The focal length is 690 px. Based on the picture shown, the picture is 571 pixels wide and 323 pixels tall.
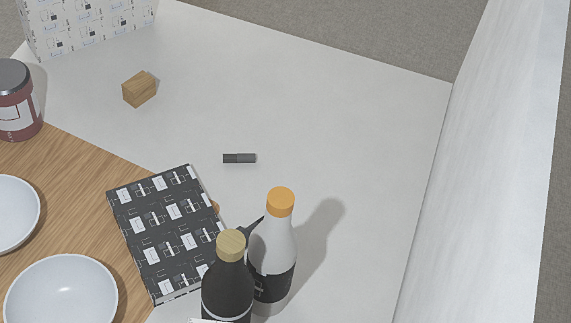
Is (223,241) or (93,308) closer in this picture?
(223,241)

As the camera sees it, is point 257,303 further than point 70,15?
No

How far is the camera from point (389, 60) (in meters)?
2.525

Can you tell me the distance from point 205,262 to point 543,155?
559 mm

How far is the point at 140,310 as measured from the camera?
2.917 feet

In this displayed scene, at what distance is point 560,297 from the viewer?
1.980m

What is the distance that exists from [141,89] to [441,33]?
180.8 cm

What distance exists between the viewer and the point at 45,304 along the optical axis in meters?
0.877

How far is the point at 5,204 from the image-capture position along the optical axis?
95.9 cm

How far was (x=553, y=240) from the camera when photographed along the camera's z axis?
6.886ft

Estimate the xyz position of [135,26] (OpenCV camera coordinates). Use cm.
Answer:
(-26.3, -23.7, 120.5)

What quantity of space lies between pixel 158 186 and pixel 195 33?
13.87 inches

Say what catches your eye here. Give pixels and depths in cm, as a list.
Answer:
- bottle [273,254]: 78.3 cm
- battery [239,157]: 104.2 cm
- book [167,231]: 94.1 cm

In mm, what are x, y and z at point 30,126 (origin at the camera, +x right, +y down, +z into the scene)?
(-379, -52, 1023)

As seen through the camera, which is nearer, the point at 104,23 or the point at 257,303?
the point at 257,303

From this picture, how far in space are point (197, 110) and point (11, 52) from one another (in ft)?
4.984

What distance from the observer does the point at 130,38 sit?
1.198m

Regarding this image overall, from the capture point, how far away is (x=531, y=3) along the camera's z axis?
2.022ft
